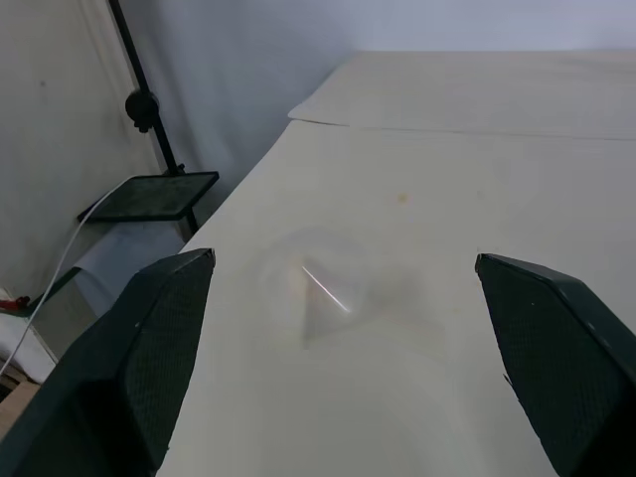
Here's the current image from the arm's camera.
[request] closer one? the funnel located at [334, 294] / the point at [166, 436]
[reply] The point at [166, 436].
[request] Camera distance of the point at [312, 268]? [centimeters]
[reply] Approx. 26.1 cm.
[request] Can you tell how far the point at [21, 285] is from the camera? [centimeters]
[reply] Approx. 69.3 cm.
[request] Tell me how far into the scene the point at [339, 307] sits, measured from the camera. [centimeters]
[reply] Approx. 23.3 cm.
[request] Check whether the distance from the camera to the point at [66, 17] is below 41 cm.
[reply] No.
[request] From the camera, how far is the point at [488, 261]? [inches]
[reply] Approx. 3.9 in.
